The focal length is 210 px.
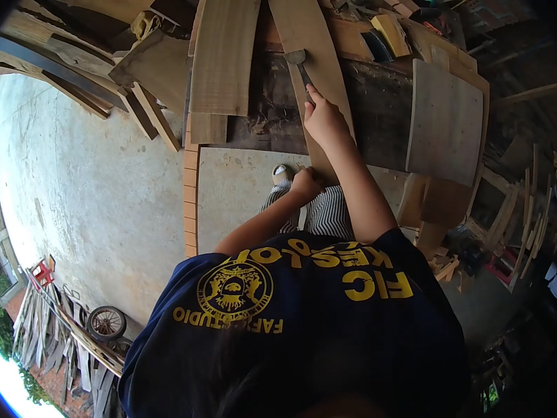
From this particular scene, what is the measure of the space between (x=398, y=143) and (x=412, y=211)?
0.660ft

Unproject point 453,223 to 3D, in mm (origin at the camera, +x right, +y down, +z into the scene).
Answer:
(542, 43, 497)

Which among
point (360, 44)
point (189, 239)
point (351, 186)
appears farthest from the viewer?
point (189, 239)

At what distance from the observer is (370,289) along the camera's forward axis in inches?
8.35

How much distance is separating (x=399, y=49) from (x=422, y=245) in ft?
1.915

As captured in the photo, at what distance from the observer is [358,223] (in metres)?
0.345

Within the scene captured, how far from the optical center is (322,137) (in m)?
0.352

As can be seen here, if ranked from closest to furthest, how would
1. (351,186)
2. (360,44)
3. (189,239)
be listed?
(351,186) → (360,44) → (189,239)

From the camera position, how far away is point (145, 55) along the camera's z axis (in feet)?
1.695

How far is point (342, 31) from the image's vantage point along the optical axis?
1.297 feet

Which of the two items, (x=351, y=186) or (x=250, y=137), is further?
(x=250, y=137)

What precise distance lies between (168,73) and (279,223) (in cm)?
74.9

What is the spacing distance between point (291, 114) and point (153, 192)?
4.474 ft

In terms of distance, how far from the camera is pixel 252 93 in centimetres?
49.2

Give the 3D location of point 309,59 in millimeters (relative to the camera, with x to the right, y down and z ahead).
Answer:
(79, -362, 425)

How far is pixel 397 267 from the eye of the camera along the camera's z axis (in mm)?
245

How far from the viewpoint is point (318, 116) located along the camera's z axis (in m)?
0.359

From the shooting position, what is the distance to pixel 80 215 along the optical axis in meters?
1.568

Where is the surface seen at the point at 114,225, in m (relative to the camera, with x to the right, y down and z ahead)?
(-1.522, 0.156, 1.557)

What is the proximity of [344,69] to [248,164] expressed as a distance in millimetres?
948

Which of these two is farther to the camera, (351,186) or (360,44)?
(360,44)

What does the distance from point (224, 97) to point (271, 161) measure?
835mm

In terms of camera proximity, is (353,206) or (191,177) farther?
(191,177)
